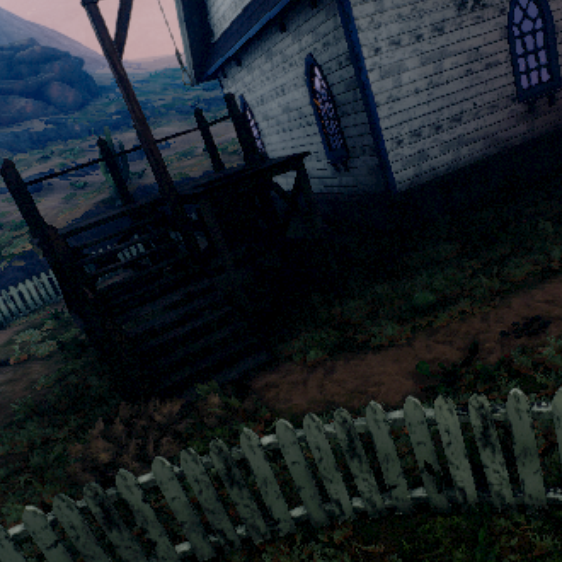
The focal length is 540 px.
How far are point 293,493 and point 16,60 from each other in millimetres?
50485

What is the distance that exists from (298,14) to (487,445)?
35.5 feet

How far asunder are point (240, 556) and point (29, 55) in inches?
2001

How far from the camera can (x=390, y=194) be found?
11.1 m

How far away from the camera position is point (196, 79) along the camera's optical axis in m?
19.6

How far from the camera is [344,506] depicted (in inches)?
162

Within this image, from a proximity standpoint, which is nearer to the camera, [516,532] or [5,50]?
[516,532]

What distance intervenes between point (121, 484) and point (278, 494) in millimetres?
1183

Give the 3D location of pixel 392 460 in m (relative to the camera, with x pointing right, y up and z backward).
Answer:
(0.83, -1.34, -3.85)

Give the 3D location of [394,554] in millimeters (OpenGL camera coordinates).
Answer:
(820, -1973, -3669)

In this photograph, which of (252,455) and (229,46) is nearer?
(252,455)

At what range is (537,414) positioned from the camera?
10.8 feet

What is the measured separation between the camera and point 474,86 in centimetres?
1130

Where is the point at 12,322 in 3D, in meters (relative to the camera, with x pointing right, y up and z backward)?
(-7.67, -1.32, -16.62)

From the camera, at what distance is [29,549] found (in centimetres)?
541

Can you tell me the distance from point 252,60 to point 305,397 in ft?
39.1

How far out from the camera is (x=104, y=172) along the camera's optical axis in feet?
73.2

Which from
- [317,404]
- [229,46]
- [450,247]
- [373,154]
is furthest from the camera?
[229,46]

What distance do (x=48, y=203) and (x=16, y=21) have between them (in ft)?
212

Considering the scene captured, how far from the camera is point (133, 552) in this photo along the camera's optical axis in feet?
13.9

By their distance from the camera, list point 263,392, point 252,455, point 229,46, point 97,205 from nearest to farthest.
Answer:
point 252,455 < point 263,392 < point 229,46 < point 97,205

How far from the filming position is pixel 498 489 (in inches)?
142

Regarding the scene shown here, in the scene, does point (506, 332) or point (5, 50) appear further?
point (5, 50)
